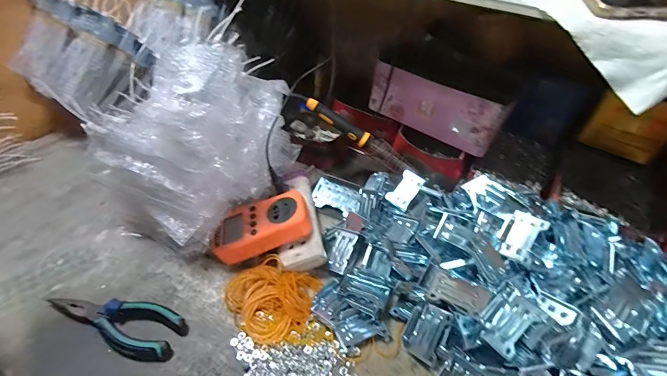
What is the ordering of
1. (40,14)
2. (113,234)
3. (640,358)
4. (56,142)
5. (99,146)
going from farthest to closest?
1. (56,142)
2. (40,14)
3. (113,234)
4. (99,146)
5. (640,358)

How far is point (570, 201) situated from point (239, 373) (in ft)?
1.580

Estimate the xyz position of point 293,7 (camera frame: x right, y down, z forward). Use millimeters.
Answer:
(-87, -390, 725)

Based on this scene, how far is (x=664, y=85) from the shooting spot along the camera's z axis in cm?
30.8

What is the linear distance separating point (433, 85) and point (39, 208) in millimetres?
609

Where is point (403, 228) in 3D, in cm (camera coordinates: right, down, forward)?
(9.1, 5.2, 43.3)

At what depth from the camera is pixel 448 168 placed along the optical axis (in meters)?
0.532

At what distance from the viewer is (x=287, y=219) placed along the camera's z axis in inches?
16.73

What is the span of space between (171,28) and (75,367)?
21.72 inches

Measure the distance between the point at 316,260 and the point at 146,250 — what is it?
233mm

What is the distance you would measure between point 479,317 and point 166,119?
0.386 meters

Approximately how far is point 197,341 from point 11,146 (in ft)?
1.568

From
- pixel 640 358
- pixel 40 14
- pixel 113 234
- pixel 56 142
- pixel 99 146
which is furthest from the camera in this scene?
pixel 56 142

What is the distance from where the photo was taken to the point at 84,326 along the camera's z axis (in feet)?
1.220

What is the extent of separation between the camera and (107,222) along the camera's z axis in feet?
1.563

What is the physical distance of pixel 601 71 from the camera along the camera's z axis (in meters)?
0.329

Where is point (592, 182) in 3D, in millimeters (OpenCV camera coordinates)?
(403, -9, 521)

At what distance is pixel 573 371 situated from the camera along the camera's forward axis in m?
0.320

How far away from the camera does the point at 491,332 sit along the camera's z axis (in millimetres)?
335

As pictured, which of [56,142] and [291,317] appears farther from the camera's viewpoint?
[56,142]

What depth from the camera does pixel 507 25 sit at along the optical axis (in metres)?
0.536

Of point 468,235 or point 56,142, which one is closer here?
point 468,235

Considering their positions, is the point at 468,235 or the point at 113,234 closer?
the point at 468,235
